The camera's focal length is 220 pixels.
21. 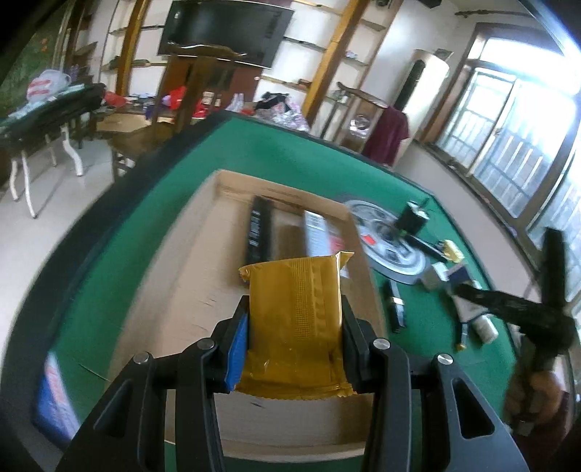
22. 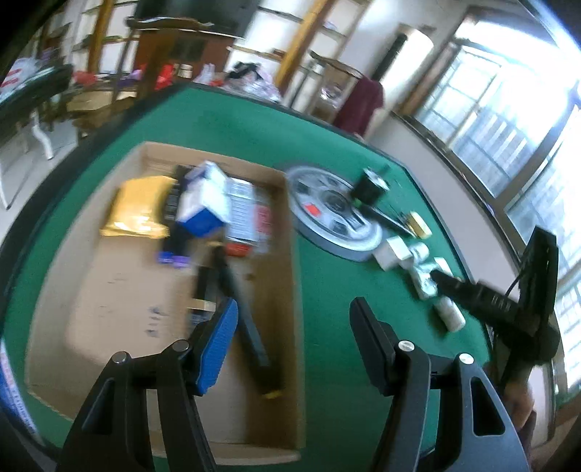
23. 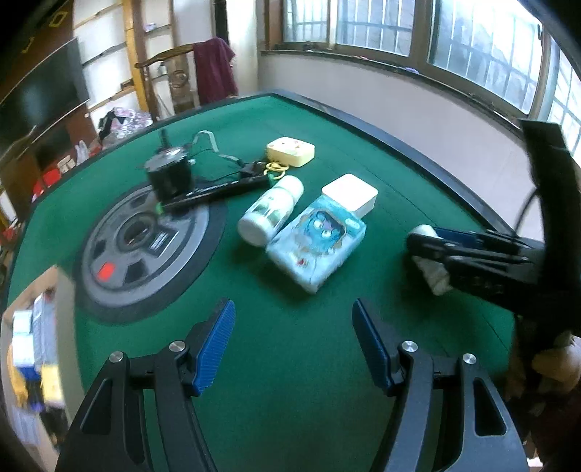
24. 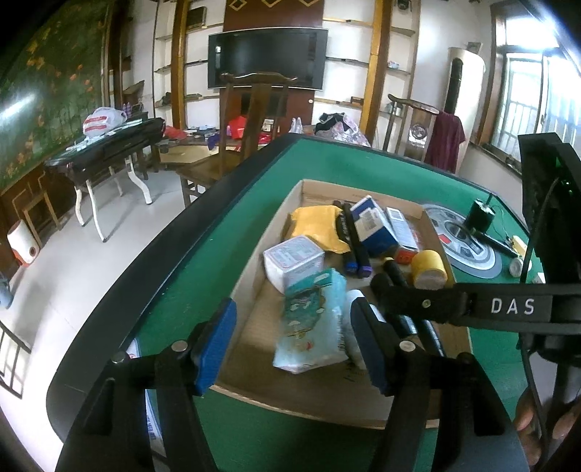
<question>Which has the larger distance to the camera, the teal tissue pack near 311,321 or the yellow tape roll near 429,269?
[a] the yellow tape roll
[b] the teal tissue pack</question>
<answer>a</answer>
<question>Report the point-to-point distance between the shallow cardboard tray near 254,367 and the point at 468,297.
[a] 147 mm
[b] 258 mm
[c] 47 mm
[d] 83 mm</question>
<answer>a</answer>
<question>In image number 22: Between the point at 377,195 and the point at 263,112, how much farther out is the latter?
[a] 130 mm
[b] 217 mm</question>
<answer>a</answer>
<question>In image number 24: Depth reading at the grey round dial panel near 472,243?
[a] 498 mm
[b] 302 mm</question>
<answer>b</answer>
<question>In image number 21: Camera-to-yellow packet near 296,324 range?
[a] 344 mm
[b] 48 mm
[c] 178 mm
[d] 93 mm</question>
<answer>d</answer>
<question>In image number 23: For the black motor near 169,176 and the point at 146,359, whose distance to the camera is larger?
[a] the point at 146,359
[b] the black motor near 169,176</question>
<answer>b</answer>
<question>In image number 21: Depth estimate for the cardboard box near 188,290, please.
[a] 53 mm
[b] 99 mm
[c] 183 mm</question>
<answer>c</answer>
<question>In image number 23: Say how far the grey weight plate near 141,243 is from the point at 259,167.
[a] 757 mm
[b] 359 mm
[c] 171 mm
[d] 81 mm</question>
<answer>c</answer>
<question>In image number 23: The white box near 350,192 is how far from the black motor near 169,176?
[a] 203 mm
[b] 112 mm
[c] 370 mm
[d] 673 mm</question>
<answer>a</answer>
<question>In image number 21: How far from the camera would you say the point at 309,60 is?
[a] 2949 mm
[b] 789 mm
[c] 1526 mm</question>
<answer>c</answer>
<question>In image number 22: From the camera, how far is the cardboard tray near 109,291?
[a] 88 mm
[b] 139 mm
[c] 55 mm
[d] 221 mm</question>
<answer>b</answer>
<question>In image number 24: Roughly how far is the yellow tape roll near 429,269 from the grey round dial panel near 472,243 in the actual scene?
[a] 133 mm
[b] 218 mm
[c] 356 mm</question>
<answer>b</answer>
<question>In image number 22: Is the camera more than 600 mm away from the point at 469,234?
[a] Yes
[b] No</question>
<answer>a</answer>
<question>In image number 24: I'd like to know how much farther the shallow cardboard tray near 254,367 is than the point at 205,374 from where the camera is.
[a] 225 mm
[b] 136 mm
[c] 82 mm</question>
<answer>c</answer>
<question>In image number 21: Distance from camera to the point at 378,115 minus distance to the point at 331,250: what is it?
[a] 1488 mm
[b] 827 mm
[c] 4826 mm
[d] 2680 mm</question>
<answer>b</answer>
